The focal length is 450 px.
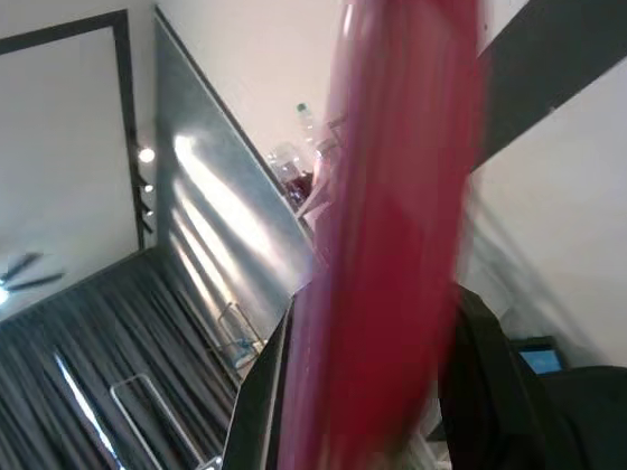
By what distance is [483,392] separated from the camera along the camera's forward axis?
7.0 cm

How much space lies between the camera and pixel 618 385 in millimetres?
812

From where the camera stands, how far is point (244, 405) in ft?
0.25

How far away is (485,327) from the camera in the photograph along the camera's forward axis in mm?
81

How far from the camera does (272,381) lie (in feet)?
0.25

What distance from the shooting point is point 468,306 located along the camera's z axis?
0.09 m

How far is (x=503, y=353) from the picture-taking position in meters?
0.08

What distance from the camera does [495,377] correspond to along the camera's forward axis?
71 millimetres
